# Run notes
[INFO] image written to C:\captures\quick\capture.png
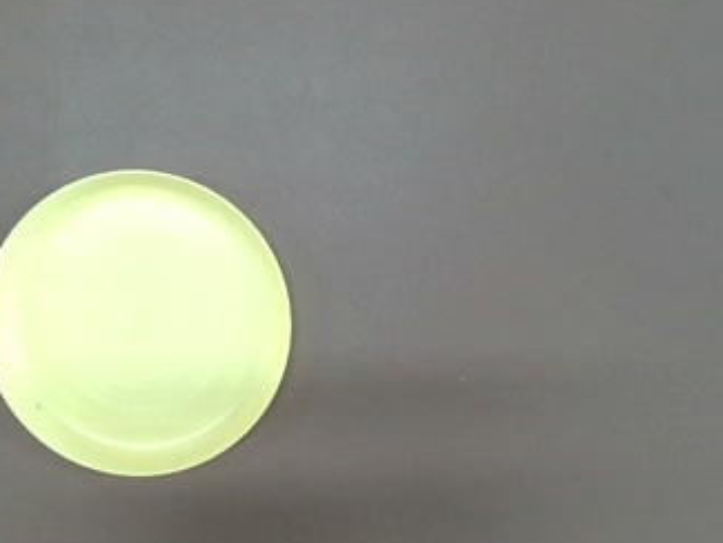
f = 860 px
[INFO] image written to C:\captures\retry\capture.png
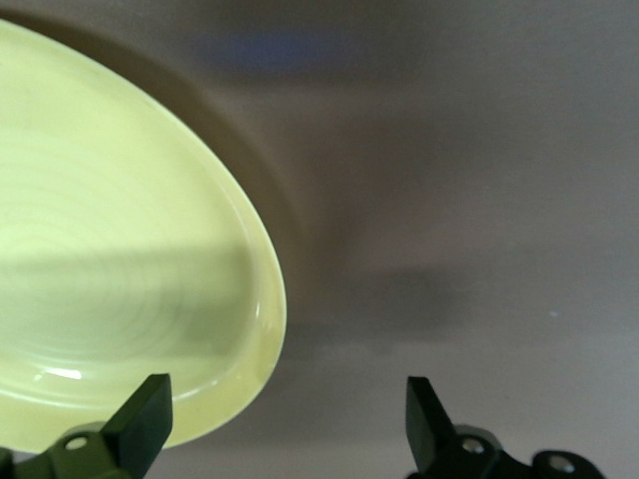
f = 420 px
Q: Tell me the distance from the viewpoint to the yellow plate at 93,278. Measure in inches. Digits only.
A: 6.3
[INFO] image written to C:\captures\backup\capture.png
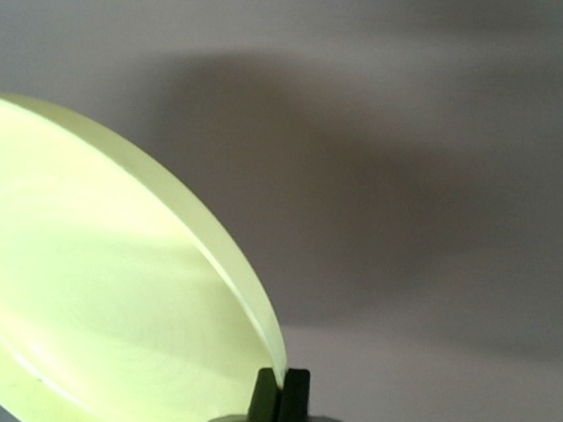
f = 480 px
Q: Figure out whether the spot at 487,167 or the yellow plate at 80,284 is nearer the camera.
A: yellow plate at 80,284
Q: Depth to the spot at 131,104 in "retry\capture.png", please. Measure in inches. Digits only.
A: 4.9
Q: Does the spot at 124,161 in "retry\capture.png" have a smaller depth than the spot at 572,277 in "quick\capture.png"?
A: yes
